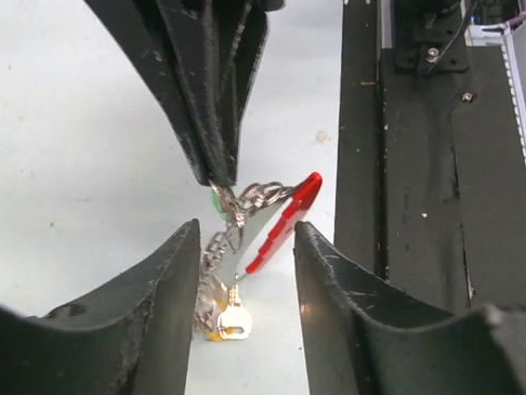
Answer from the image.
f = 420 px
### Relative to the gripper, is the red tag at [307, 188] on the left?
No

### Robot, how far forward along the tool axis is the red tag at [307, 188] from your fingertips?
2.0 inches in the pointing direction.

